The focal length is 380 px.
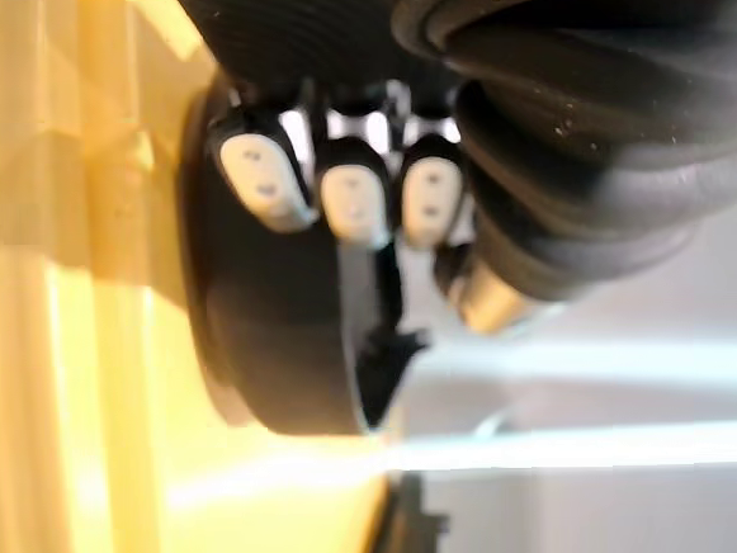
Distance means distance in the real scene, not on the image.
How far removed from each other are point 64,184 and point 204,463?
79 mm

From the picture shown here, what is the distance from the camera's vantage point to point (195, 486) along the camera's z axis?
0.103 metres

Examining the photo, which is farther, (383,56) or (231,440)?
(231,440)

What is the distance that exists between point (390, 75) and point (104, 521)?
0.103 metres

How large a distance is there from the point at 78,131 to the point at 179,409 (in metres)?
0.067

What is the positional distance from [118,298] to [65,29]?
0.051 metres

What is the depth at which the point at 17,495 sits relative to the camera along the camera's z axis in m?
0.065

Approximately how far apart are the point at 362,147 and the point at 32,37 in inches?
2.36

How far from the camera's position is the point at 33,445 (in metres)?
0.066

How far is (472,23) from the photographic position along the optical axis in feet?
0.158

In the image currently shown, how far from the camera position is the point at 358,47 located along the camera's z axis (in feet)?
0.222

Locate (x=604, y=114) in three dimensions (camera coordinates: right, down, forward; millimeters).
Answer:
(26, -18, 41)

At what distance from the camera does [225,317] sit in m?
0.105

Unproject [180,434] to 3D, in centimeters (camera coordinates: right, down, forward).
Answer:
(-4.8, 4.1, 10.0)

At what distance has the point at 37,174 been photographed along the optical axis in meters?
0.065

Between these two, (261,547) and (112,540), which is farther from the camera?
(261,547)

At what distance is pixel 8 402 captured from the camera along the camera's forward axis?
6.5 centimetres

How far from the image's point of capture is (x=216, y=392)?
115mm

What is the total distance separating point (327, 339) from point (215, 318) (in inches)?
1.24

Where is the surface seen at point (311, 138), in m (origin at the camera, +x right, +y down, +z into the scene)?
(-0.014, -0.033, 0.092)

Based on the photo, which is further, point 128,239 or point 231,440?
point 231,440
